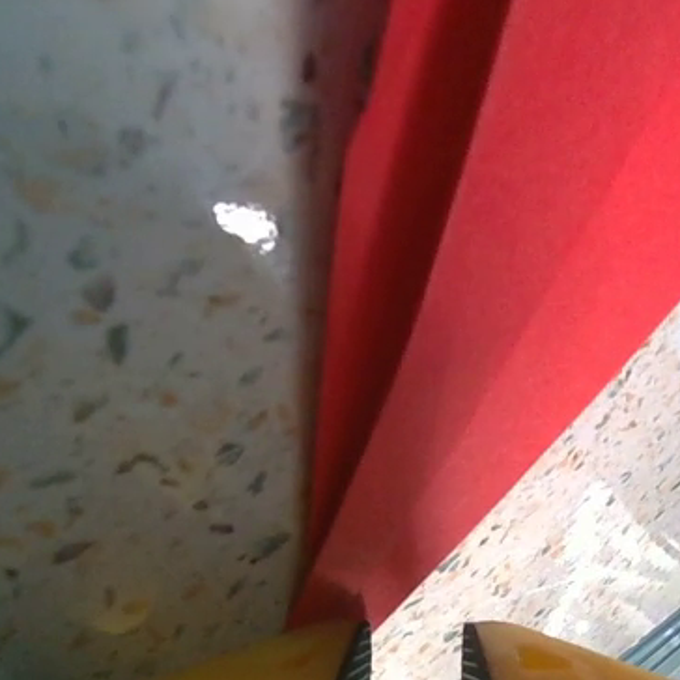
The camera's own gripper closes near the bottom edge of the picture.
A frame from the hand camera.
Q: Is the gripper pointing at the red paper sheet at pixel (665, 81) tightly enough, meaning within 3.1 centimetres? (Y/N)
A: N.
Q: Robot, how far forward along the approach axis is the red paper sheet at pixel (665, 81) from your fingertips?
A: 8 millimetres.
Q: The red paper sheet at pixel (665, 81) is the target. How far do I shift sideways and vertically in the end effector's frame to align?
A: 24 millimetres right; 68 millimetres up.
